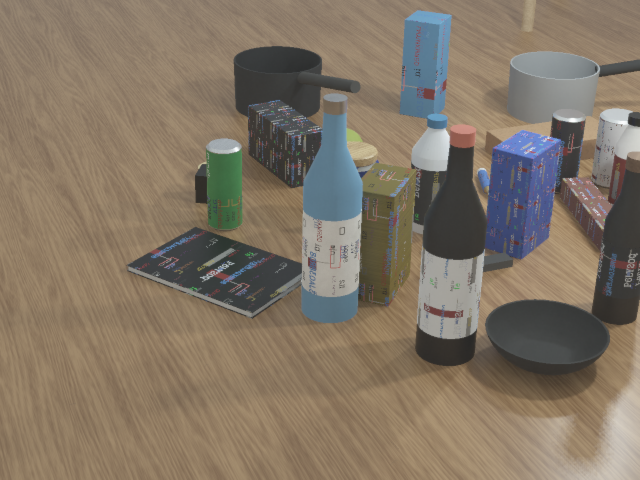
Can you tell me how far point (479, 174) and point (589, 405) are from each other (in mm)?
650

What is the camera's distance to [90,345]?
1.447 metres

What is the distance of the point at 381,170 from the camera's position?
1549 millimetres

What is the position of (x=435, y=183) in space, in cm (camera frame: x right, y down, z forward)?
(17.3, -8.4, 170.5)

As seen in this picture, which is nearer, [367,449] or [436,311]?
[367,449]

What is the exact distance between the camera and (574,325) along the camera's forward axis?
147.2cm

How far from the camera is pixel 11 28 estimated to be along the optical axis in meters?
2.654

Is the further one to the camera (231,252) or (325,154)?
(231,252)

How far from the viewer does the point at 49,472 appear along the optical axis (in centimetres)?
122.2

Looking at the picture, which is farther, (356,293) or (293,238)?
(293,238)

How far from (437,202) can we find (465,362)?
0.712ft

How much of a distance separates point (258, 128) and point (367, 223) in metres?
0.505

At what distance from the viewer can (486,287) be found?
160.3 centimetres

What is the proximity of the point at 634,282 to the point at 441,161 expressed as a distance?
349 mm

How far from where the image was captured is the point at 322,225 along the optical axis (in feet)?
4.739

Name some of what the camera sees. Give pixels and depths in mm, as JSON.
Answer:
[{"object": "block", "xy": [497, 262], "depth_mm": 1644}, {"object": "bottle", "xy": [452, 260], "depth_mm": 1354}]

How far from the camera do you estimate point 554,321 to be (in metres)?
1.485

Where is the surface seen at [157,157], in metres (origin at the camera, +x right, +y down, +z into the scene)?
(-0.284, -0.144, 1.992)
